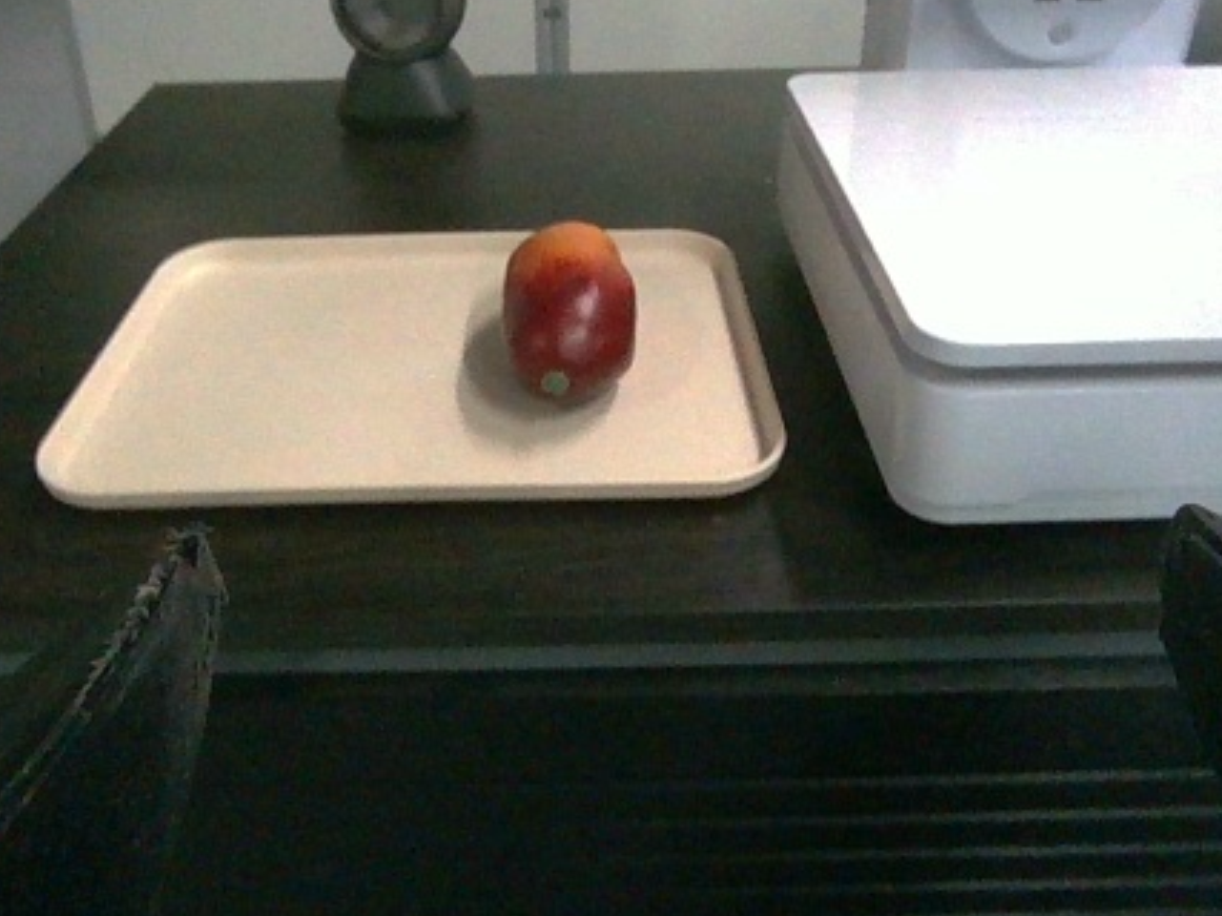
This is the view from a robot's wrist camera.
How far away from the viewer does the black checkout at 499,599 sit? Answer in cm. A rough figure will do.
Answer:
The black checkout at 499,599 sits about 41 cm away.
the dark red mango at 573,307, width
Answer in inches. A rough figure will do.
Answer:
Roughly 2 in.
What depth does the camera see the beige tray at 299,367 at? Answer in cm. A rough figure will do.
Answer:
I'd estimate 54 cm.
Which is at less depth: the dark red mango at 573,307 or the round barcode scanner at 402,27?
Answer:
The nearer one is the dark red mango.
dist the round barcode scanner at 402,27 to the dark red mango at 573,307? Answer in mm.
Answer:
Straight line: 377 mm.
